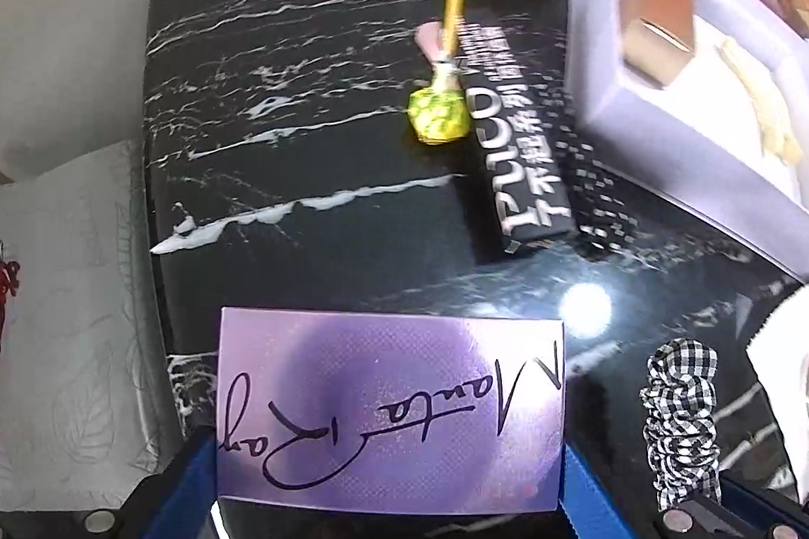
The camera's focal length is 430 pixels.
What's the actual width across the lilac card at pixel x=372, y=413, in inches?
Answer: 1.9 in
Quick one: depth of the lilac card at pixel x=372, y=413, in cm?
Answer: 10.2 cm
